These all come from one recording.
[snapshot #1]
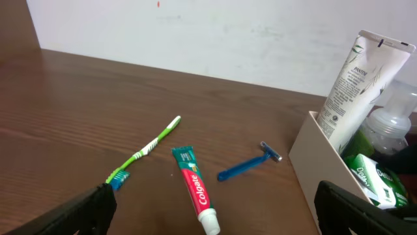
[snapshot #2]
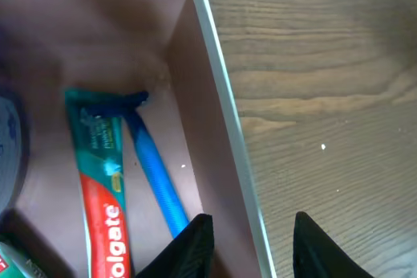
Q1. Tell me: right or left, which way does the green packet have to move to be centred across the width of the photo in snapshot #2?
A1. right

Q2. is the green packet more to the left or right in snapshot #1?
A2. right

